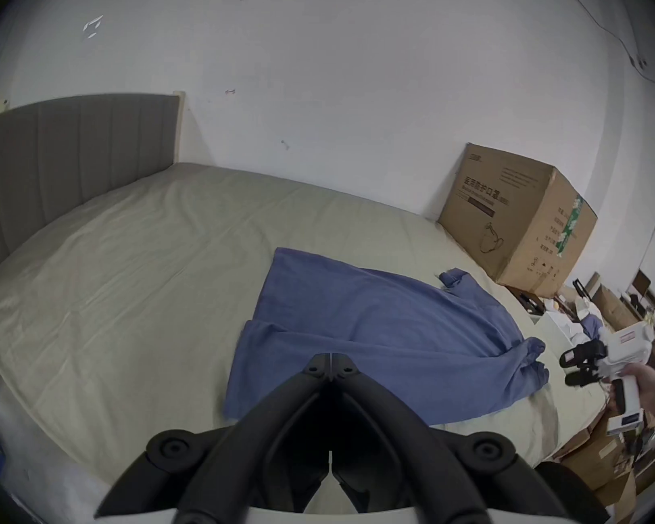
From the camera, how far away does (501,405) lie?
0.266 metres

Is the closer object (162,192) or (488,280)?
(162,192)

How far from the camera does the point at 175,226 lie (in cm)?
47.1

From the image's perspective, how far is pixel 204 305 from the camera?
0.317 metres

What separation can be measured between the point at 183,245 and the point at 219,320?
0.738ft

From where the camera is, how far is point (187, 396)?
0.199 meters

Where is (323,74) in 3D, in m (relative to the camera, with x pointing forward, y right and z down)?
(0.826, -0.023, -0.868)

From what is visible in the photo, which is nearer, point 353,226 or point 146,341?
point 146,341

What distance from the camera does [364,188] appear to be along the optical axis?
1138 millimetres

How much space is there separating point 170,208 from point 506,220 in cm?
115.8

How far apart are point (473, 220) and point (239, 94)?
1.265 m

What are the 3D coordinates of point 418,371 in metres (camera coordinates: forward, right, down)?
(0.306, 0.138, 0.168)

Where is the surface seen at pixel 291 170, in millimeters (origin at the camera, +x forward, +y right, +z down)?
(1079, -182, -459)

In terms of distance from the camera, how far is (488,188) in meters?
0.832

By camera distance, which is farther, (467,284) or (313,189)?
(313,189)

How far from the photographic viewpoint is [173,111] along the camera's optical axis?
77.7cm

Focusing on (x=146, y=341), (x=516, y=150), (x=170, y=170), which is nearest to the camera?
(x=146, y=341)

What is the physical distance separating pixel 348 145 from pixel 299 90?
0.358 m

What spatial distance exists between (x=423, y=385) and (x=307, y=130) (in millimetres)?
1089

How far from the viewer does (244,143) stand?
993mm

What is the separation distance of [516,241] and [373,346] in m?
0.719

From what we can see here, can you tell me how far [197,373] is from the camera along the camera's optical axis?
0.228 metres

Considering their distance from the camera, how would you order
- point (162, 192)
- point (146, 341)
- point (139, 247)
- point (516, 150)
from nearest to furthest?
point (146, 341) → point (139, 247) → point (162, 192) → point (516, 150)
